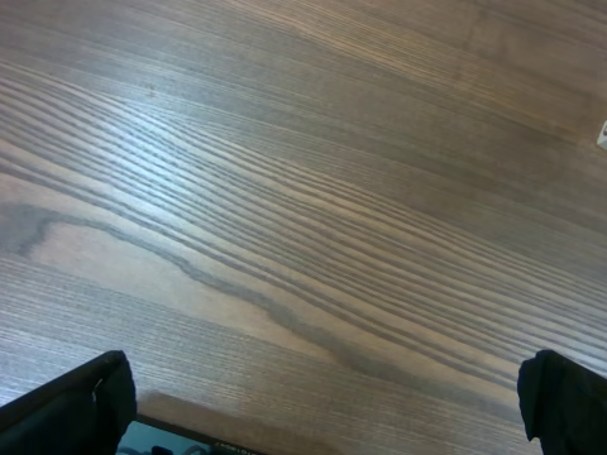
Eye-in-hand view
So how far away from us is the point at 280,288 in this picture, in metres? About 0.35 metres.
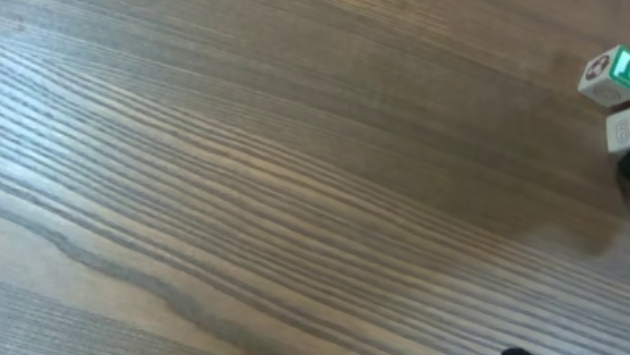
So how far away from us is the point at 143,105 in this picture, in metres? About 0.34 metres.
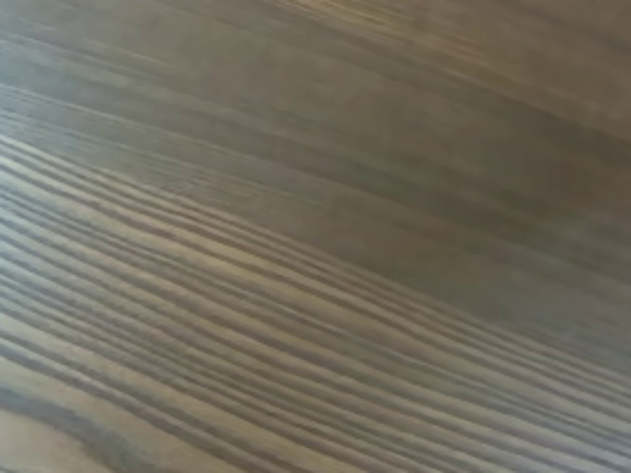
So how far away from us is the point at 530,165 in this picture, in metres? About 0.42 metres.
